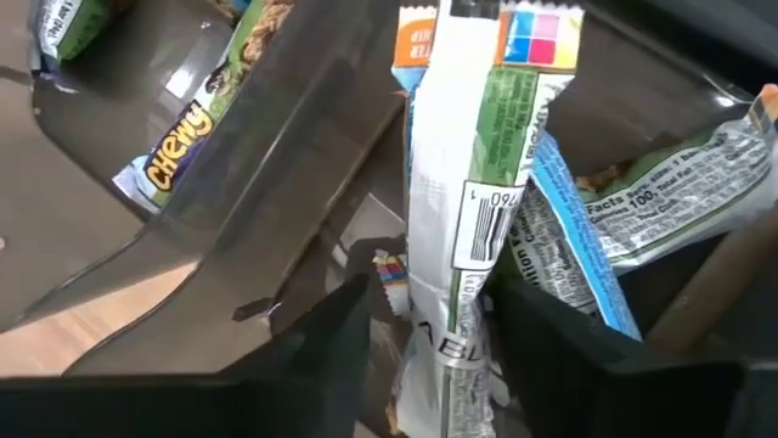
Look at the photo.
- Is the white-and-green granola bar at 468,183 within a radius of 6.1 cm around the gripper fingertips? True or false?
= true
